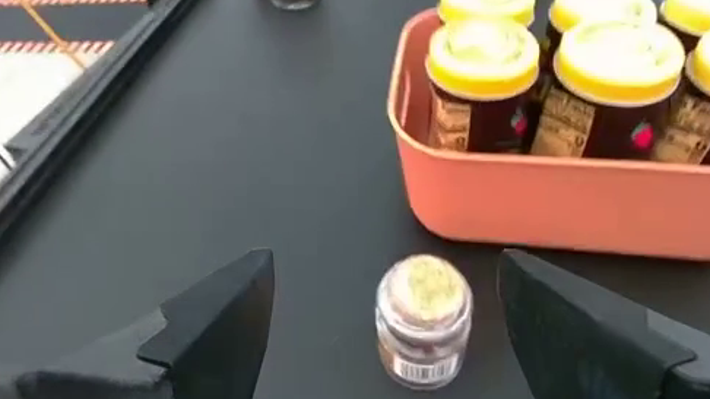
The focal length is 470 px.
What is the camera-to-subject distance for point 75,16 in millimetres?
2443

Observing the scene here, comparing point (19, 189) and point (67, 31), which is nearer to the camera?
point (19, 189)

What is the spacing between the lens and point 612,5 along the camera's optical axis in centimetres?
23.7

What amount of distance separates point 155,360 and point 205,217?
0.841 ft

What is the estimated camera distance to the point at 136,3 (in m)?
2.495

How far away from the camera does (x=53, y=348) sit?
0.814ft

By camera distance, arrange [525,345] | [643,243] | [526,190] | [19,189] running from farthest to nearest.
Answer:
[19,189] > [643,243] > [526,190] > [525,345]

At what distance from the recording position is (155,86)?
0.413 m

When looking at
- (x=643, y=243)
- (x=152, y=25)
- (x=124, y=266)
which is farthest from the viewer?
(x=152, y=25)

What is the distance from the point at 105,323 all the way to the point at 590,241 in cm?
26.4

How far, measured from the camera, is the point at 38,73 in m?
2.088

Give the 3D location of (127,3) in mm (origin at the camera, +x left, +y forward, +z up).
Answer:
(1229, 2504, 1058)

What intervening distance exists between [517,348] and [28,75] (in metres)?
2.566

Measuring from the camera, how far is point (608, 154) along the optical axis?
0.727 ft

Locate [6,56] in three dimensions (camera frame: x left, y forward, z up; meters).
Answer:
(1.683, 2.217, 0.691)

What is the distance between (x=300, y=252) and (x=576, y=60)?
0.572 ft

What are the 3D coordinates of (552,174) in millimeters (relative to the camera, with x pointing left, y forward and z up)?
(-86, 209, 11)

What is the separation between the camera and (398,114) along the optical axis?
0.825 feet

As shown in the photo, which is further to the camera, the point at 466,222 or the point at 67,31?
the point at 67,31

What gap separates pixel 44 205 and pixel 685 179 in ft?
1.234

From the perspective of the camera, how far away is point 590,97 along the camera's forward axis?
203 millimetres

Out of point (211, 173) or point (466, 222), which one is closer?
point (466, 222)

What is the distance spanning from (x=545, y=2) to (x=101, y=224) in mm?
439
